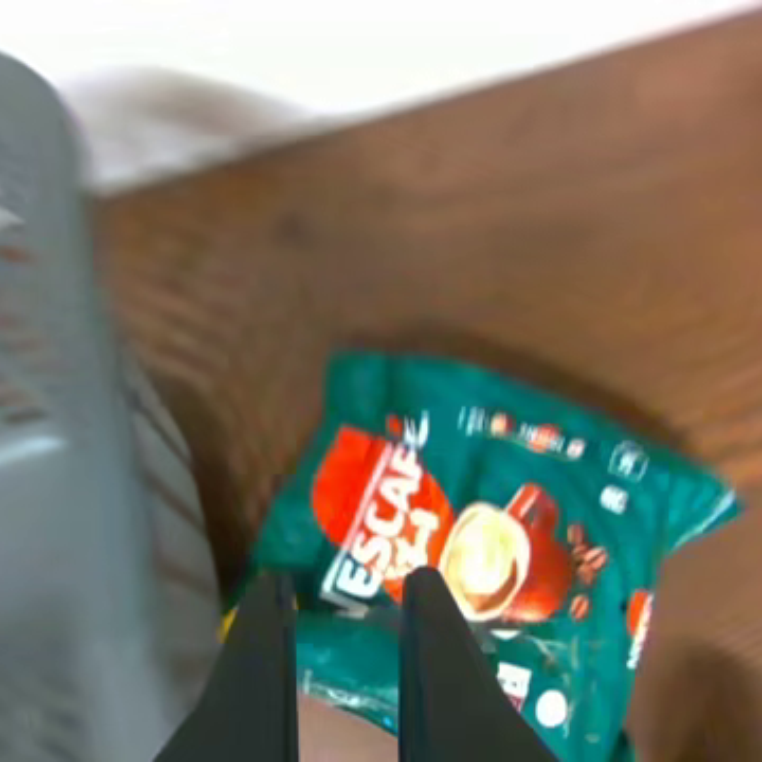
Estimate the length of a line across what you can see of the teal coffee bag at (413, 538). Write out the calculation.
Actual span ≈ 20.6 cm
Endpoints: (287, 485), (644, 635)
Span in pixels = √((644 - 287)² + (635 - 485)²) = 387 px
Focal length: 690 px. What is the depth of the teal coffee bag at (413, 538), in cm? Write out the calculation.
Distance from the camera = focal length × actual span / span in pixels = 690 × 20.6 / 387 = 36.7 cm
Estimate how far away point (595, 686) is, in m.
0.316
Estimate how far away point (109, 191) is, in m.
0.529
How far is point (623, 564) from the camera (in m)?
0.333
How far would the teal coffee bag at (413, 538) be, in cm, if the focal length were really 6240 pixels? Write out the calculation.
Distance from the camera = focal length × actual span / span in pixels = 6240 × 20.6 / 387 = 332.2 cm
